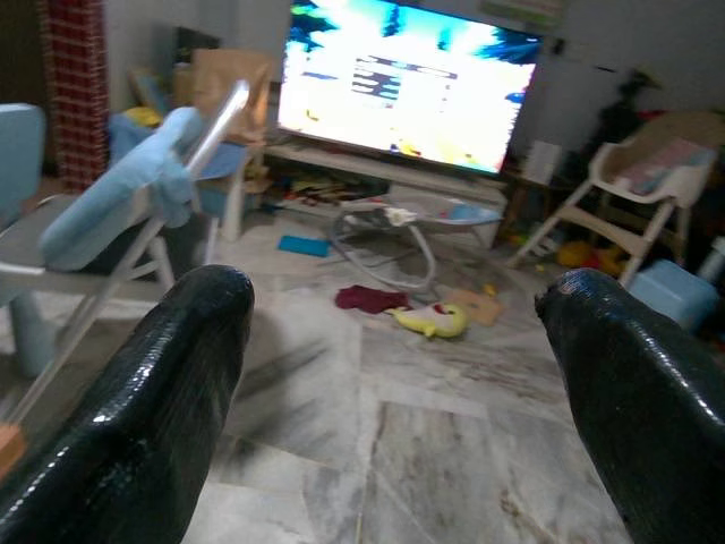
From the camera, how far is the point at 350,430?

around 113.5 cm

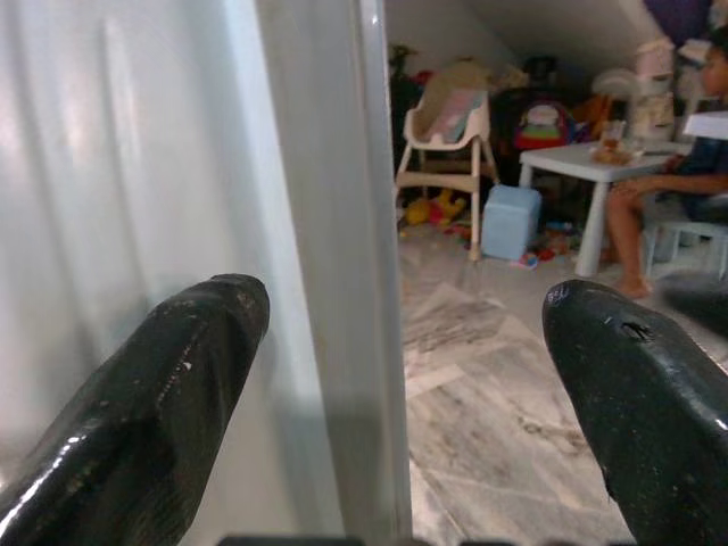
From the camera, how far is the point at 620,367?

around 7.2 cm

